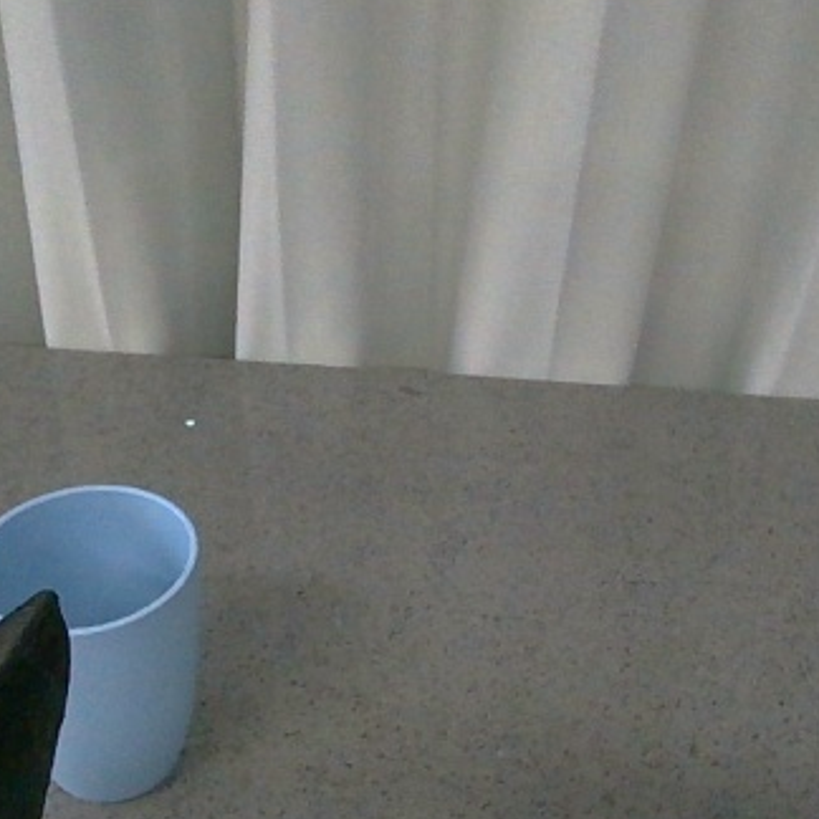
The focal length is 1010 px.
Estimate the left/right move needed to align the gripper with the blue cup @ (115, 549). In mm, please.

115 left

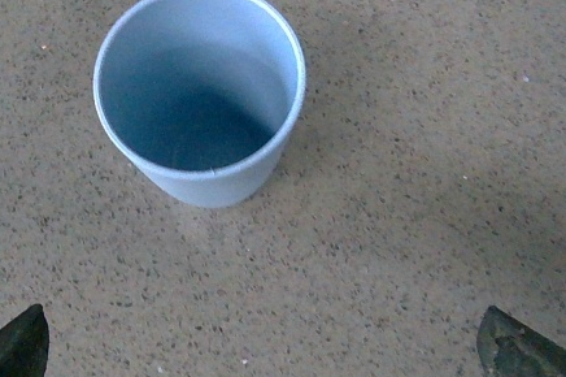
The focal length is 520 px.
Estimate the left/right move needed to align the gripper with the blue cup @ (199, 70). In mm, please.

13 left

